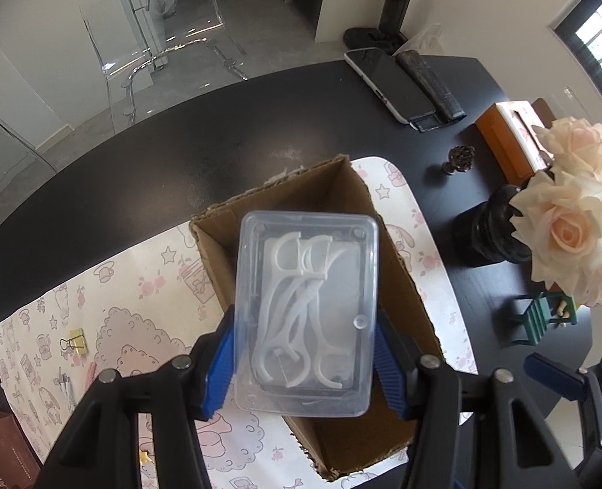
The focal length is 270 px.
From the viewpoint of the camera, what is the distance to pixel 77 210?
263 mm

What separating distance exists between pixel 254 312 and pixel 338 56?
1.642 meters

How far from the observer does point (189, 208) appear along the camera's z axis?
11.04 inches

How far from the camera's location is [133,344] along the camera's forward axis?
244 millimetres

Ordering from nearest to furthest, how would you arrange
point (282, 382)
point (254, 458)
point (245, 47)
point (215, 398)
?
1. point (215, 398)
2. point (282, 382)
3. point (254, 458)
4. point (245, 47)

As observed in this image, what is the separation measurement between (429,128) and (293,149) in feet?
0.698

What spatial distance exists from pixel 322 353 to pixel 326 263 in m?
0.043

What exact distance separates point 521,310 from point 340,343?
1.273 ft

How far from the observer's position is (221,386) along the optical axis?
84 millimetres

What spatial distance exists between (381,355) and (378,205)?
23.3cm

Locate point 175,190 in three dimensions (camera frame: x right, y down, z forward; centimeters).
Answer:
(-14.7, -6.4, 28.3)

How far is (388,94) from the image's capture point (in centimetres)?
33.2

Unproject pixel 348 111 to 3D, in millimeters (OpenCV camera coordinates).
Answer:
(65, -182, 327)

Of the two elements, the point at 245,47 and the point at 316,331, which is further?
the point at 245,47

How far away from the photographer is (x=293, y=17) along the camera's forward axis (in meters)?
1.331

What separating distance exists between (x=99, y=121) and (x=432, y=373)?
1.725m

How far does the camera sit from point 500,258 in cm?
24.0

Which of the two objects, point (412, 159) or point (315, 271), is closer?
point (315, 271)

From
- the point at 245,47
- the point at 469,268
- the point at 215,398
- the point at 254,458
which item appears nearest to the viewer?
the point at 215,398

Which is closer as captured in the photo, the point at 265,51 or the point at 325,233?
the point at 325,233

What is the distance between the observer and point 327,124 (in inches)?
12.56

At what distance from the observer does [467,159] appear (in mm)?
284

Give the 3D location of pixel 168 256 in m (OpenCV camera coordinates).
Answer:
(-0.147, 0.014, 0.268)
